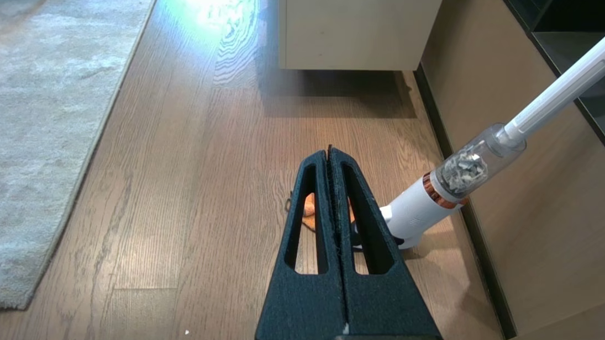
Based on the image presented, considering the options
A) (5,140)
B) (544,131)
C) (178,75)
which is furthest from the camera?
(178,75)

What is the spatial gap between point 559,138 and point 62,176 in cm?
102.2

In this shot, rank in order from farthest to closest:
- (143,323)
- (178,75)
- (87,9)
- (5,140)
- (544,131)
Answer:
(87,9), (178,75), (5,140), (143,323), (544,131)

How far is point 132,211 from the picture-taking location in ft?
2.64

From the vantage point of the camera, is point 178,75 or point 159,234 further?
point 178,75

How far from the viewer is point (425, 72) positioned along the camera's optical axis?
105.8 cm

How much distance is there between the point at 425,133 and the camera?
3.305 feet

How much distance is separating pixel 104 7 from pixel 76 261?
99.9 cm

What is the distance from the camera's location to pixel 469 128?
2.669 feet

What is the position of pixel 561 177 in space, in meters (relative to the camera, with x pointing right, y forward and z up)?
(0.403, 0.552, -0.012)

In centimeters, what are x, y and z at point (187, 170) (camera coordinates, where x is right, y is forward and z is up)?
(-28.7, 87.9, -0.1)

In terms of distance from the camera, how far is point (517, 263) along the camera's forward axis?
0.65m

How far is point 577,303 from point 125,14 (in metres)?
1.49

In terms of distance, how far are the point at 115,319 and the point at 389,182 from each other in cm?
66.8

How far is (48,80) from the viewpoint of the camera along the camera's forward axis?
3.426 feet

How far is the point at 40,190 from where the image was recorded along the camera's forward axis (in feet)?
2.68

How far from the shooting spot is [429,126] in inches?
40.31

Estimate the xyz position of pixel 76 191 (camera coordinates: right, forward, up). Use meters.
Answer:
(-0.529, 0.822, -0.051)

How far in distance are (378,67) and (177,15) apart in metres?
0.79

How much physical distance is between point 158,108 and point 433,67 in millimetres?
782

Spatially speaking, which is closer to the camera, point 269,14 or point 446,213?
point 446,213

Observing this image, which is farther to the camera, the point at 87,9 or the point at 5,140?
the point at 87,9

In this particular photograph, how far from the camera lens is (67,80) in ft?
3.44
